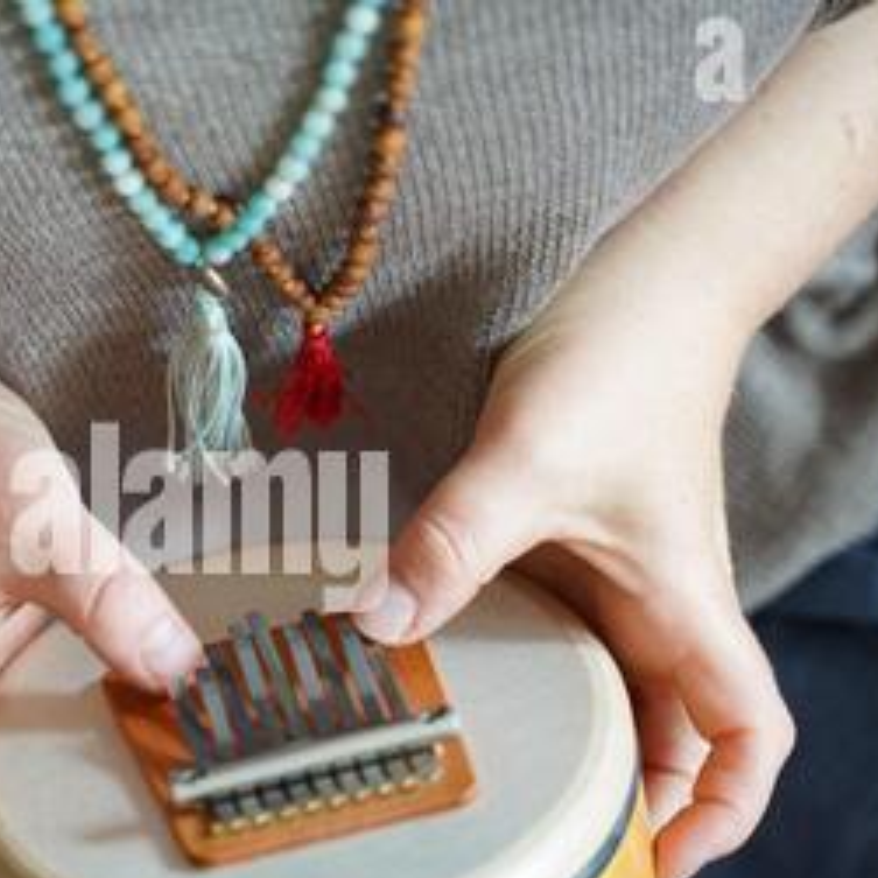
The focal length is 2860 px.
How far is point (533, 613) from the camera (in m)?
0.925
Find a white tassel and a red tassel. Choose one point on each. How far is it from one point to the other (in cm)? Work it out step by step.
White tassel: at (208, 393), depth ~ 92.2 cm
Red tassel: at (313, 386), depth ~ 93.0 cm
Offset in the image plane ~ 3.4 cm
Depth offset = 93.0 - 92.2 = 0.8 cm
Total distance = sqrt(offset in the image plane**2 + depth offset**2) = sqrt(3.4**2 + 0.8**2) = 3.5 cm
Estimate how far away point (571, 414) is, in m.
0.887
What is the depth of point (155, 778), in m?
0.873
